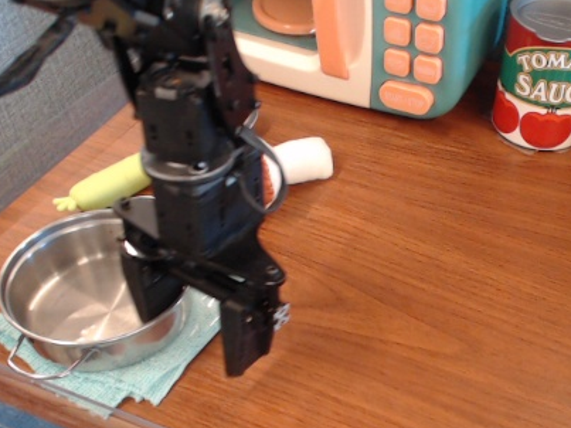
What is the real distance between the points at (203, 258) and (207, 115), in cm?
6.8
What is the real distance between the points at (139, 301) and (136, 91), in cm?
12.5
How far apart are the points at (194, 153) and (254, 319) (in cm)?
8.2
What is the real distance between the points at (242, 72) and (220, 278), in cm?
9.9
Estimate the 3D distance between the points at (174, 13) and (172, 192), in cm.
9.7
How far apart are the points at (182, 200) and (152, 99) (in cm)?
4.6
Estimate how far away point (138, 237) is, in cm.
42.1
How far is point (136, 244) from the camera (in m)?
0.419
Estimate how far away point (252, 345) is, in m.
0.424
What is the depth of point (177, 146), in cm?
35.9
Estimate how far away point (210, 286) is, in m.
0.409
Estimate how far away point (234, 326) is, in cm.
39.8
